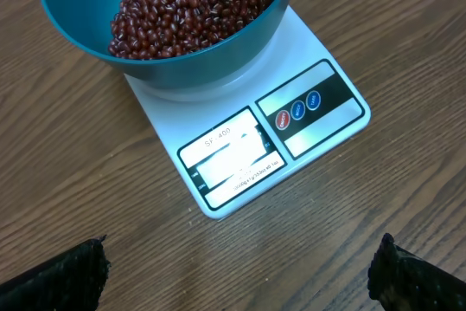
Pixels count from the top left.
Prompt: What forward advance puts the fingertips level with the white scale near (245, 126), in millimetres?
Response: About 136 mm

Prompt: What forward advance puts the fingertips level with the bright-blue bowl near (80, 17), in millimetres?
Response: About 142 mm

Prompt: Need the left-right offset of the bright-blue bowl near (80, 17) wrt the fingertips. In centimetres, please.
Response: Left 11.2 cm

